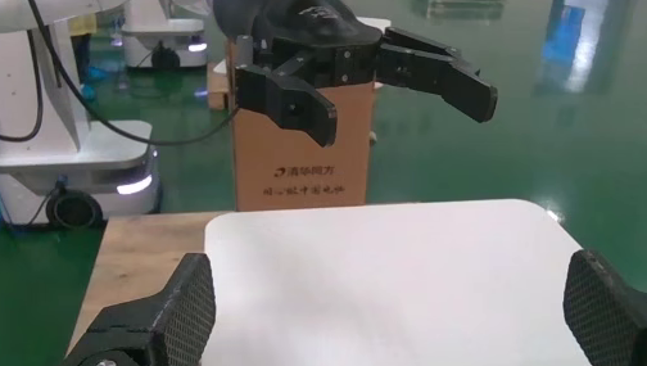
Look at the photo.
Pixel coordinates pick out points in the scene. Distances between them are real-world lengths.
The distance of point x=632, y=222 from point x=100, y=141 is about 2.27 meters.
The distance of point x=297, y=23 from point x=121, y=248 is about 1.75 meters.
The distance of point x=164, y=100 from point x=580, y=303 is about 3.66 meters.
